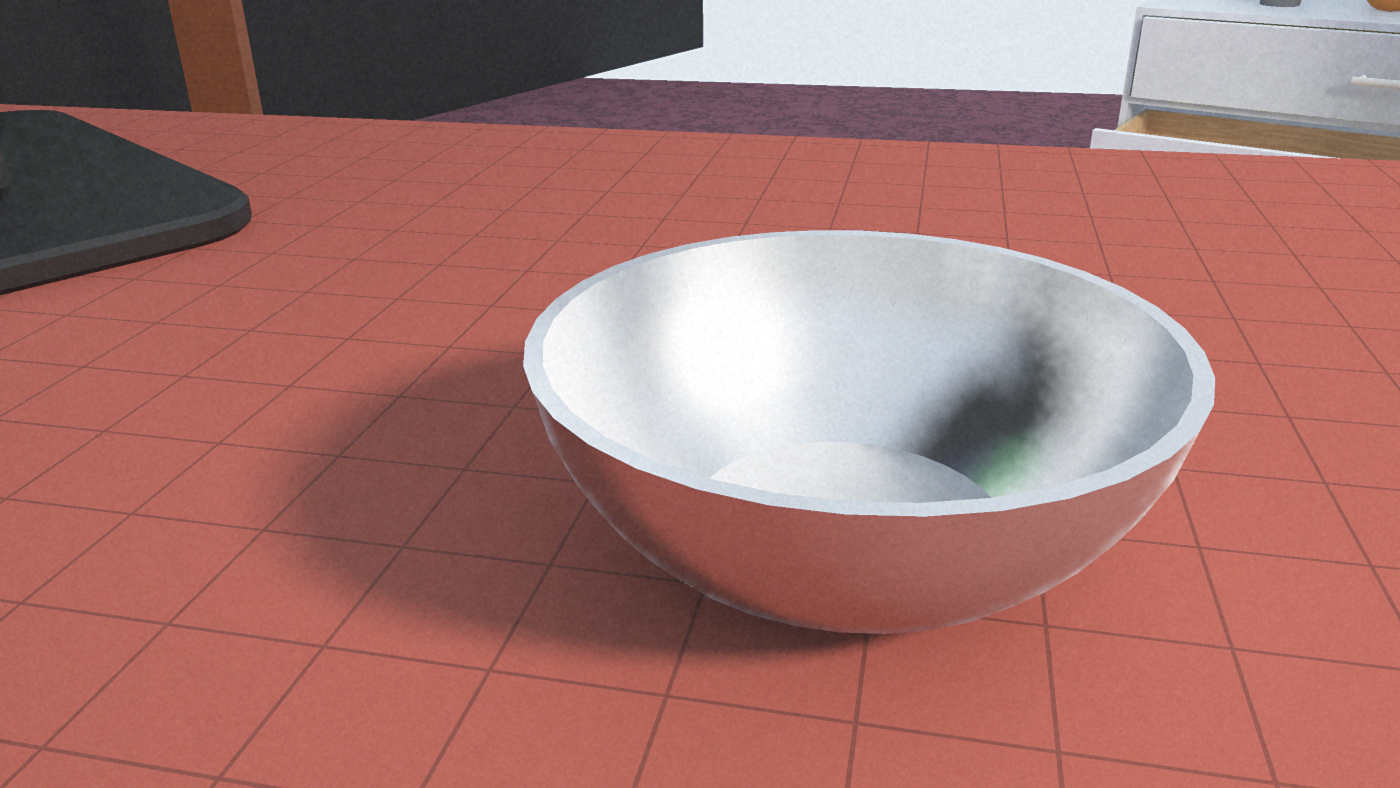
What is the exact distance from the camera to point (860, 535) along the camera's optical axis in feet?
0.44

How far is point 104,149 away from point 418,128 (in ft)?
0.41

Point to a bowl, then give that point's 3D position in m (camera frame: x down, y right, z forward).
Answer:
(865,419), at (0.005, 0.034, 0.222)

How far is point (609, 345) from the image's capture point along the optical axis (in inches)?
8.05

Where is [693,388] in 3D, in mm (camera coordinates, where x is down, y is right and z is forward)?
(-1, -1, 218)

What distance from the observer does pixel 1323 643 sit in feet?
0.56

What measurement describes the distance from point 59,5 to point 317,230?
126.92 inches

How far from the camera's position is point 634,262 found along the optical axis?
0.694 feet

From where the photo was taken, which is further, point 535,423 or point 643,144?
point 643,144

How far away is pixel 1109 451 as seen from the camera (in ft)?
0.61

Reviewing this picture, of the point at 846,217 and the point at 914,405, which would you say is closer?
the point at 914,405

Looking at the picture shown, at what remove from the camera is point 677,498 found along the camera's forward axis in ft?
0.46

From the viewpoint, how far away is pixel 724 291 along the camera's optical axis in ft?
0.73

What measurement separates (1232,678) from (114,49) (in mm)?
3579

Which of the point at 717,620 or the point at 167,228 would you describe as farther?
the point at 167,228

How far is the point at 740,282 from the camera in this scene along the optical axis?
22.5 centimetres

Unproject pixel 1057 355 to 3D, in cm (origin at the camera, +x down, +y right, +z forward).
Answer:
(-0.7, 6.7, 20.5)
